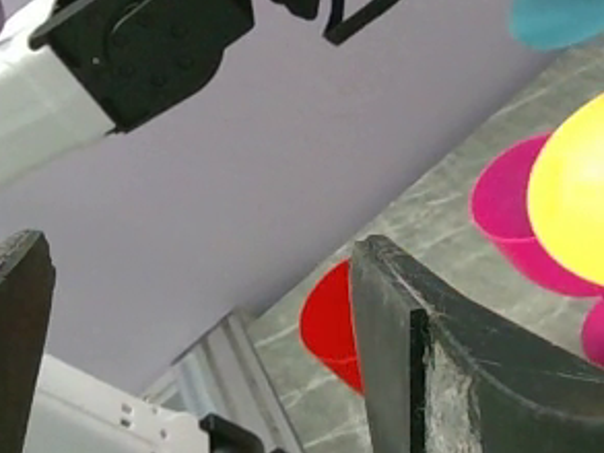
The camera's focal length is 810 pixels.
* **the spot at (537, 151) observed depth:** 53.0 centimetres
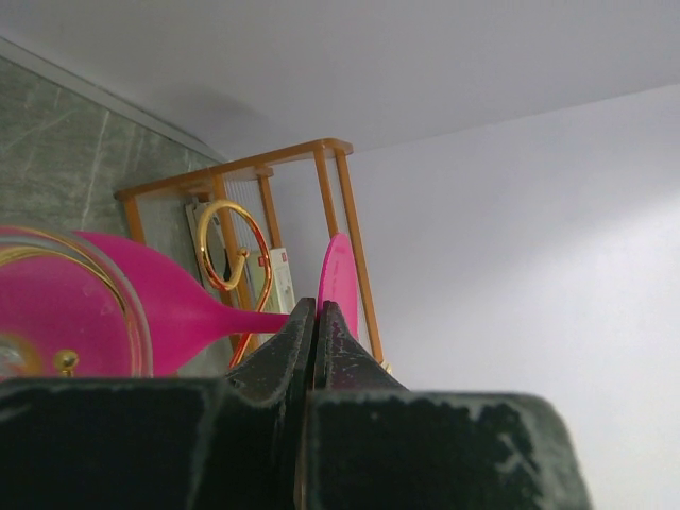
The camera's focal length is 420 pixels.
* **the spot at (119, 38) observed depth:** 46.4 centimetres
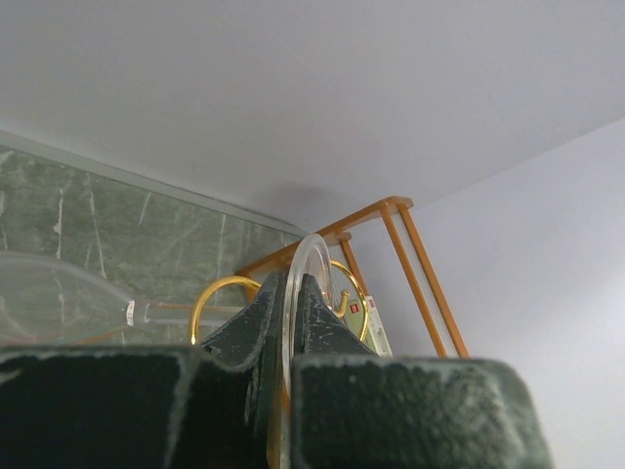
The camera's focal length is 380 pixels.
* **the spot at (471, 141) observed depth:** 67.1 centimetres
